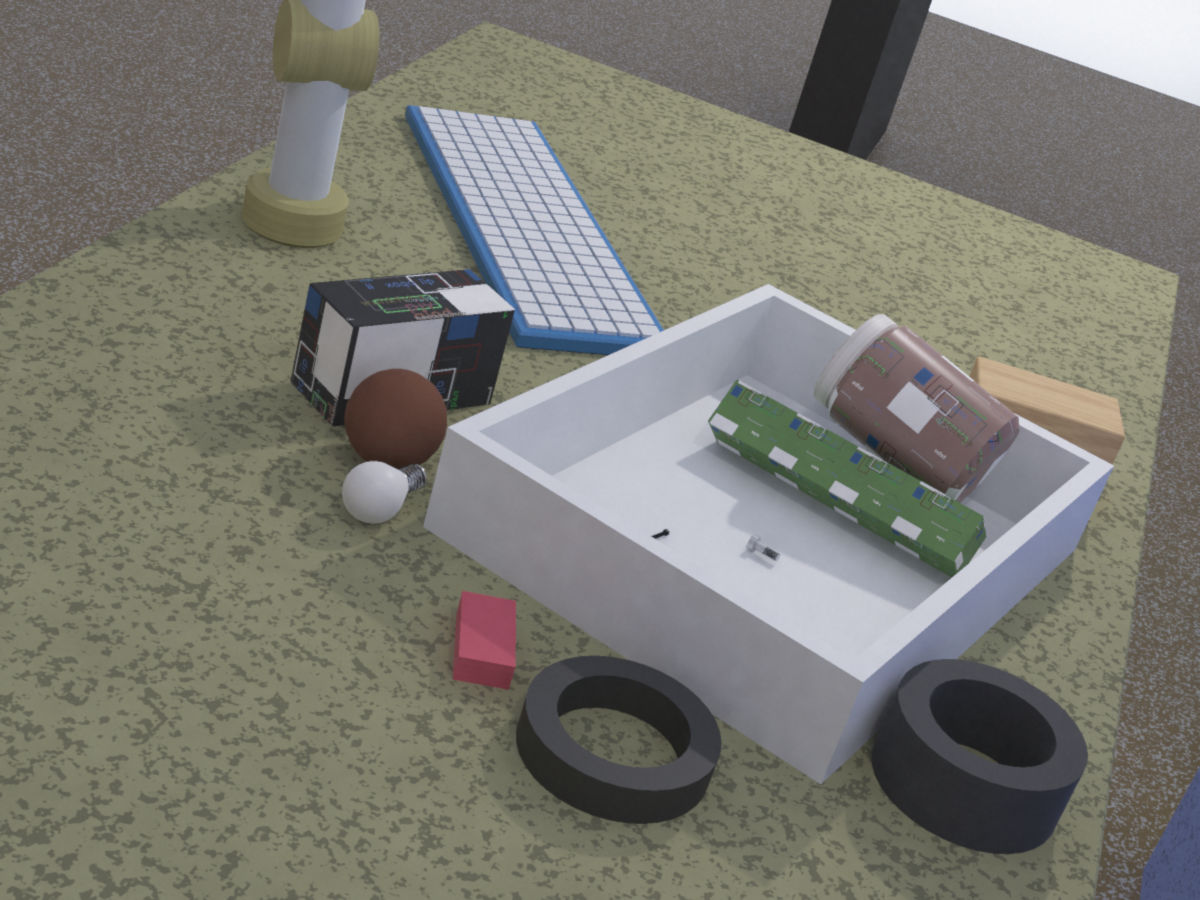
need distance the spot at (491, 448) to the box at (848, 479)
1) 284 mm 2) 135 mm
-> 1
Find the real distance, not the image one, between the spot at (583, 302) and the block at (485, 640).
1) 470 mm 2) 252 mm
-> 1
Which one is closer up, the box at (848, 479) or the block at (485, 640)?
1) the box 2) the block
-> 2
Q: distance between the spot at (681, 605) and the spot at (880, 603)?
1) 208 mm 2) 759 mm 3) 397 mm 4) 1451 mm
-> 1
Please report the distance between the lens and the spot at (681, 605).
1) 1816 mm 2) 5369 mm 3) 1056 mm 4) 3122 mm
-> 3
